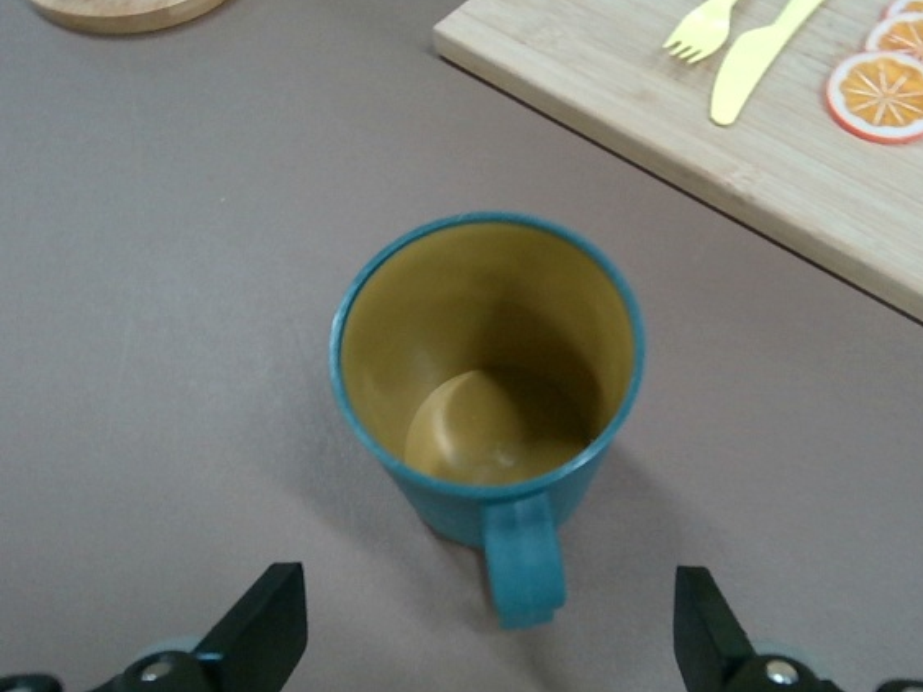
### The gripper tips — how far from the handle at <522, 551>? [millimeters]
23

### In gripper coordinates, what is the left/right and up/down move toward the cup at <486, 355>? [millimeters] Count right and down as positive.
[-7, -57]

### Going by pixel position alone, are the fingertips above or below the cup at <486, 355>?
below

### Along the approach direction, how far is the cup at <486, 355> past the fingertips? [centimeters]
9.5

